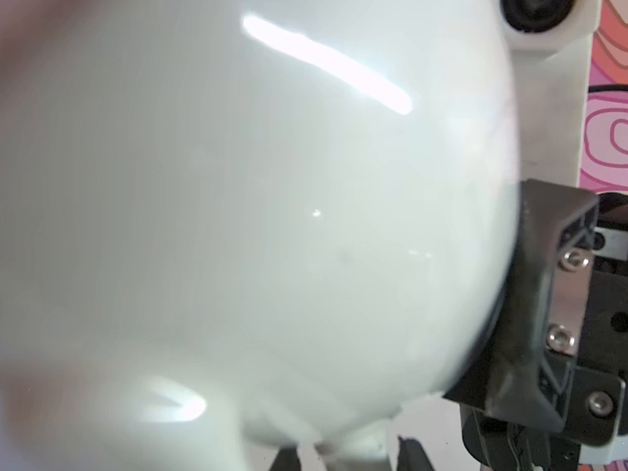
From the camera, how far is the spot at pixel column 295, row 461? Answer: roughly 8.7 cm
please estimate depth for the spot at pixel column 599, row 286 Answer: roughly 12.7 cm
The spot at pixel column 617, row 246 to the spot at pixel column 599, row 286, how far? Answer: roughly 1.6 cm
Give the depth of the spot at pixel column 617, row 246 relative to the camera. Answer: roughly 13.1 cm
